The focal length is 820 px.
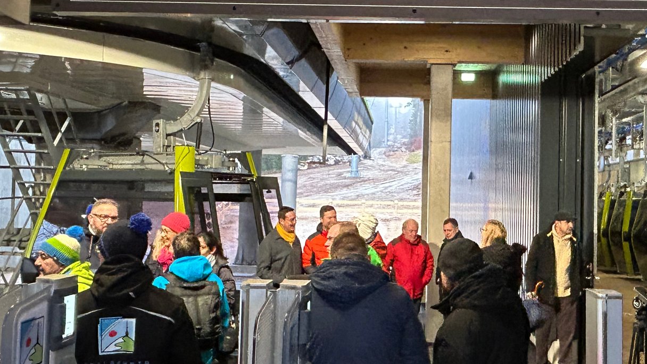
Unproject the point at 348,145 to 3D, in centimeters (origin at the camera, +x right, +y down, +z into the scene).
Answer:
(90, -131, 2881)

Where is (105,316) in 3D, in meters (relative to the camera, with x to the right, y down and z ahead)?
(-0.83, 0.51, 3.21)

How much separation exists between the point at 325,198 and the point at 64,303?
3874 centimetres

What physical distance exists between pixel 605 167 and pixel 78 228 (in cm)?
524

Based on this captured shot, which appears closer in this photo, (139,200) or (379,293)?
(379,293)

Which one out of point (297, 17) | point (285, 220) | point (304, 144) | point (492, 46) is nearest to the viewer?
point (297, 17)

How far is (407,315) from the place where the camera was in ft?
10.9

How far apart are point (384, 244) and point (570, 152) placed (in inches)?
91.8

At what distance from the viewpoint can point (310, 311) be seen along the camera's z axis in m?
3.34

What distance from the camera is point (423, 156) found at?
1610cm

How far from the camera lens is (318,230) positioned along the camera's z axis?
9232 mm

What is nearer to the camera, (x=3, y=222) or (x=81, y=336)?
(x=81, y=336)

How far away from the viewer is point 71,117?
14160 millimetres

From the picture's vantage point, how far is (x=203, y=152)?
11.6m

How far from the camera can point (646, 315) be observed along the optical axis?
4694 millimetres

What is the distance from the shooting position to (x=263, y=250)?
7.93m

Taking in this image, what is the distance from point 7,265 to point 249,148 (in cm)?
1410

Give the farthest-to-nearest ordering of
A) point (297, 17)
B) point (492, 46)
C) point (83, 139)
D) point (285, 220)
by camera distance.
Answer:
point (83, 139) > point (492, 46) > point (285, 220) > point (297, 17)

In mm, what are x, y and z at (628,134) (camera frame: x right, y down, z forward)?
(2953, -459, 7773)

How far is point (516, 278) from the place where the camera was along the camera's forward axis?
4.97 metres

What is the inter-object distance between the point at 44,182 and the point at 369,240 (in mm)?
5900

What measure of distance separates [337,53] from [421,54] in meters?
1.47

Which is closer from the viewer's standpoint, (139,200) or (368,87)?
(139,200)
